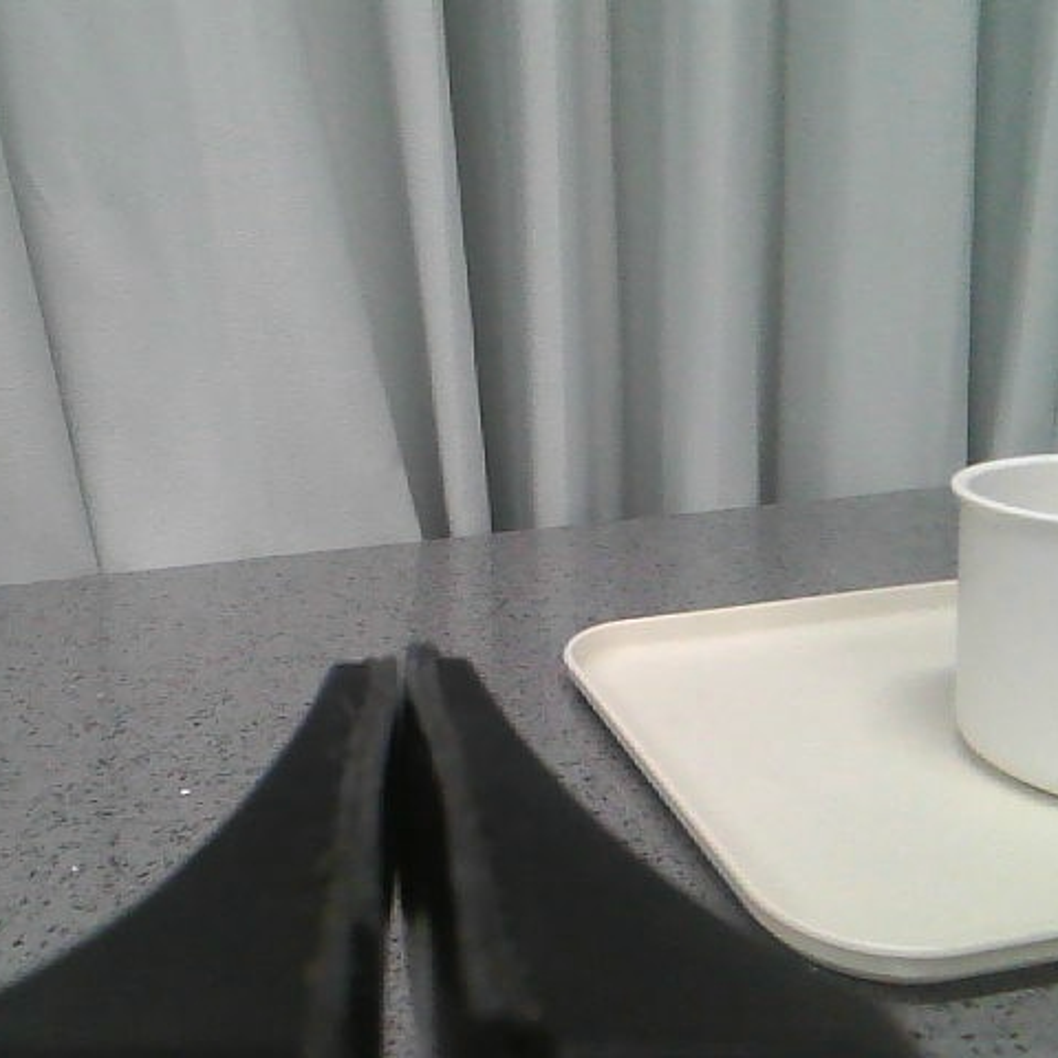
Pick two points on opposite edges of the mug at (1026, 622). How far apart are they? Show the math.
Real size: about 10.8 cm
Edge pixels: (1026, 457), (1026, 783)
Apparent size = 783 - 457 = 326 px
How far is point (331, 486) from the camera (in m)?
0.638
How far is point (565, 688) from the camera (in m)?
0.427
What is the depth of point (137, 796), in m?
0.369
